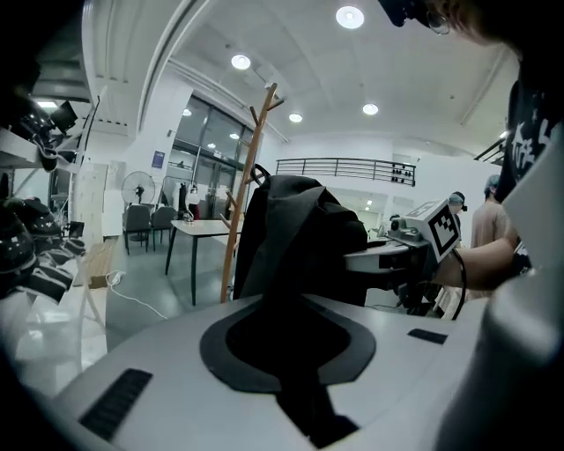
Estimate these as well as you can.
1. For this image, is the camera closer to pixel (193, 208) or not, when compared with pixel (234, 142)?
yes
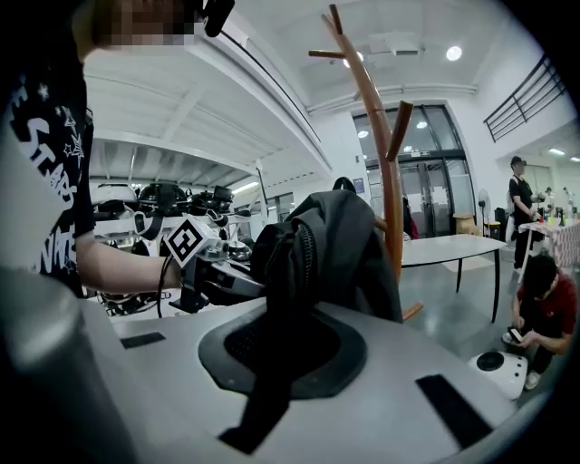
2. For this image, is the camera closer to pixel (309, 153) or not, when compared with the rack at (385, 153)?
no
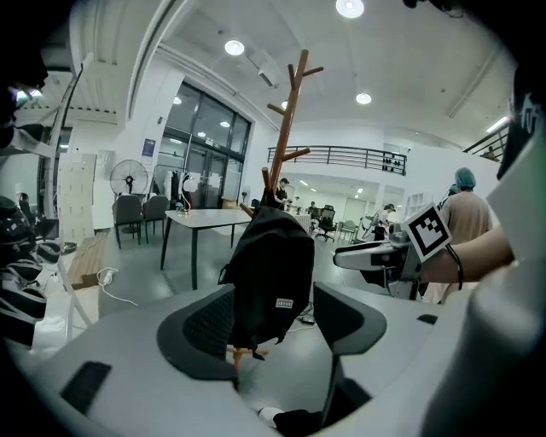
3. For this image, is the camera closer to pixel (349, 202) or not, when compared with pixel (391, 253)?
no
